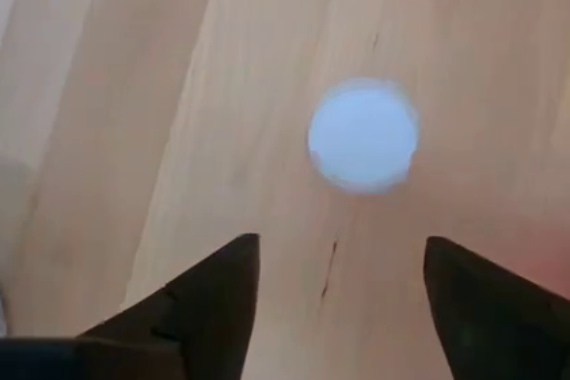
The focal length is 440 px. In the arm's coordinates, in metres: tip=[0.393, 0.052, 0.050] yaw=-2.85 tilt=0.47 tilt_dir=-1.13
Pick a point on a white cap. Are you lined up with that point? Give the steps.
White cap: pixel (364, 130)
Going straight down, the gripper lands at: (342, 251)
Error right in the image ~ 0.004 m
Error up in the image ~ 0.031 m
Image right, in the arm's axes = (cos(yaw), sin(yaw)) = (cos(-2.85), sin(-2.85)) = (-0.958, -0.287)
Image up, in the arm's axes = (-sin(yaw), cos(yaw)) = (0.287, -0.958)
Move = error right * image right + error up * image up = 0.004 * (-0.958, -0.287) + 0.031 * (0.287, -0.958) = (0.005, -0.031) m
Goal = tip + move = (0.393, 0.052) + (0.005, -0.031) = (0.398, 0.021) m
Length of the move = sqrt(0.005**2 + (-0.031)**2) = 0.031 m
Lined up (within 0.02 m)? 0.031 >= 0.02, so no
